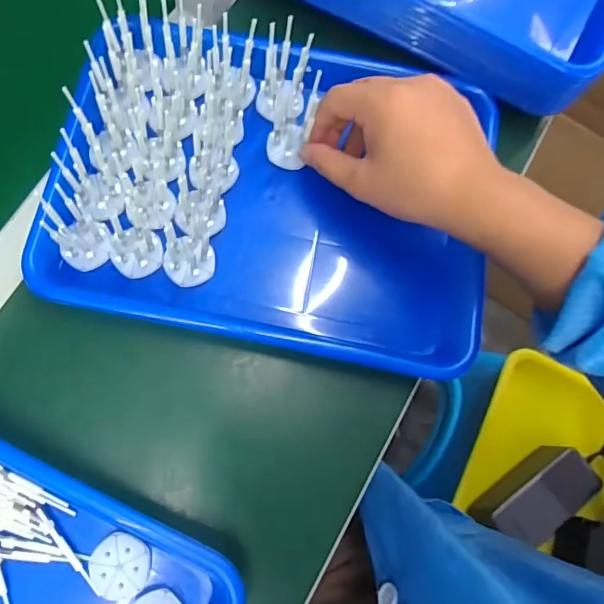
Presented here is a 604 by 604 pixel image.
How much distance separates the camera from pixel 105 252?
32.9 centimetres

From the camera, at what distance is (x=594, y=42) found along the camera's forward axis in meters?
0.398

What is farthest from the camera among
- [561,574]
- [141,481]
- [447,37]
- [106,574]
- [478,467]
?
[478,467]

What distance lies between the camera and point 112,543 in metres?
0.281

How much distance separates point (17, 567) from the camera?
0.268 m

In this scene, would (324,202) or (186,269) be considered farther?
(324,202)

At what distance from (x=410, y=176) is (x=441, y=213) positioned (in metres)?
0.031

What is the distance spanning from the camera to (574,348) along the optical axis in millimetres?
307

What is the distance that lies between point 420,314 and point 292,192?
0.142m

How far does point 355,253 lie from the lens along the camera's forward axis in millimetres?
391

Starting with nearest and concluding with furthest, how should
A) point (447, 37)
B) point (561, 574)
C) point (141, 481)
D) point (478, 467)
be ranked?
1. point (561, 574)
2. point (141, 481)
3. point (447, 37)
4. point (478, 467)

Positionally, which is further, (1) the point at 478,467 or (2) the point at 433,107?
(1) the point at 478,467

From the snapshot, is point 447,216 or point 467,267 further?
point 467,267

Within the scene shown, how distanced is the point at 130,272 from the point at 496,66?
331 mm

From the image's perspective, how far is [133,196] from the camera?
33.5 centimetres

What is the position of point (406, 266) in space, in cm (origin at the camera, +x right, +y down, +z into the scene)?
(7.6, -2.7, 38.3)

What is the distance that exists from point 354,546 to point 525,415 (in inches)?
12.44

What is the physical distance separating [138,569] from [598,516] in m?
0.534

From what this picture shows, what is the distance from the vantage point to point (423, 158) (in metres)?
0.310

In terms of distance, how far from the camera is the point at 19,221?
335mm

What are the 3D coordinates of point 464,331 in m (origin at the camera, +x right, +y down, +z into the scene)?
(0.112, 0.022, 0.358)

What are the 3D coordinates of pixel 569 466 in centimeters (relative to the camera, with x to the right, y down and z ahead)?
(28.0, 18.0, 55.1)

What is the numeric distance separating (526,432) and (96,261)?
1.880ft
